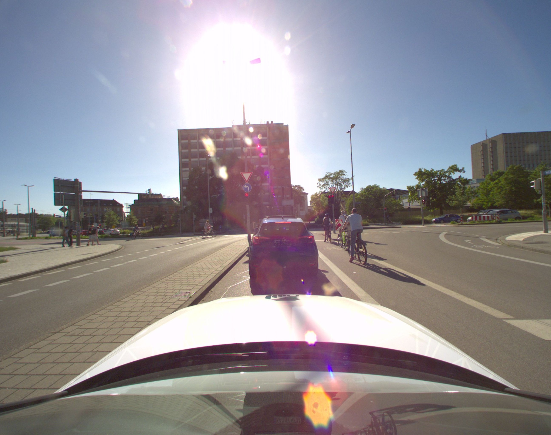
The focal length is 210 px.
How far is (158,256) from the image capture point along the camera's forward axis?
9.68 metres

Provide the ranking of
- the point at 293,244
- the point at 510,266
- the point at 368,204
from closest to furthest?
the point at 293,244, the point at 510,266, the point at 368,204

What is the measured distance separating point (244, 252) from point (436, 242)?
10025mm

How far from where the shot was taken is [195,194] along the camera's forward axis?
50851mm

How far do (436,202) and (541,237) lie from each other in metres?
37.3

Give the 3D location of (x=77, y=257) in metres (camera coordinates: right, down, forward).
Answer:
(-10.28, 2.07, 10.48)

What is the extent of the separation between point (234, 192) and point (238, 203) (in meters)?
3.46

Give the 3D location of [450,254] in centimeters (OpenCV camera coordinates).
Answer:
(651, 143, 783)

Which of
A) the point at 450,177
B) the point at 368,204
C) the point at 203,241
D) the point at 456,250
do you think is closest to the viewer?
the point at 456,250

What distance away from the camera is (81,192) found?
19.6 metres

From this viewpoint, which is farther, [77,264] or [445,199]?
[445,199]

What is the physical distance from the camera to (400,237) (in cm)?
1328

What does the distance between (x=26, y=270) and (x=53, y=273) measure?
1.36 metres

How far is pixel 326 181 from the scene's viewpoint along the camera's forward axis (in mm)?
70443

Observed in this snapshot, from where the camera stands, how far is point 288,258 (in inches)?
195

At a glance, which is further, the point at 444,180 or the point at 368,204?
the point at 444,180

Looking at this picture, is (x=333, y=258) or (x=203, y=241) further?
(x=203, y=241)

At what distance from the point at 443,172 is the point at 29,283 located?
60.6m

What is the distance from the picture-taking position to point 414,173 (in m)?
47.8

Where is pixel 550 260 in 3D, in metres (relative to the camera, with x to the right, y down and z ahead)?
(8.48, 1.37, 6.45)

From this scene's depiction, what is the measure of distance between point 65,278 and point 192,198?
47.9 metres

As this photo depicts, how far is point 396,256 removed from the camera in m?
7.64

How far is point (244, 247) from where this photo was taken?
10.1 metres
